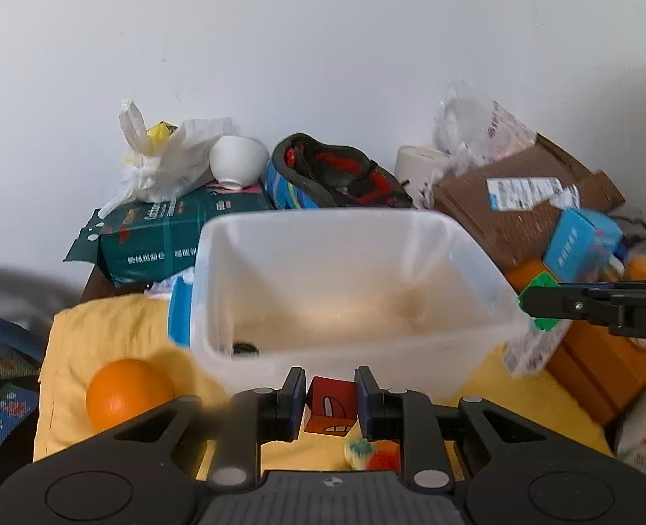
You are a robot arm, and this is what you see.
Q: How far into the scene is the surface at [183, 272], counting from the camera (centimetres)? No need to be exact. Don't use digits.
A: forty-seven centimetres
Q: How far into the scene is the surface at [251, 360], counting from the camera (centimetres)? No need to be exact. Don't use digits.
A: twenty centimetres
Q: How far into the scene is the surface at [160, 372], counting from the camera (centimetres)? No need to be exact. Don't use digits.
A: twenty-seven centimetres
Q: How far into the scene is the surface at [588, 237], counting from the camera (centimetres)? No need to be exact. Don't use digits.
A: thirty-four centimetres
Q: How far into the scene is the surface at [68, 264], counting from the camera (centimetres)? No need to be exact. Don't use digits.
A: sixty centimetres
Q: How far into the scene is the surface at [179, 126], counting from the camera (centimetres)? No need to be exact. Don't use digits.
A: forty-four centimetres
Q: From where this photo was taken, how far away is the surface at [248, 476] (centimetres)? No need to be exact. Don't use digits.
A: six centimetres
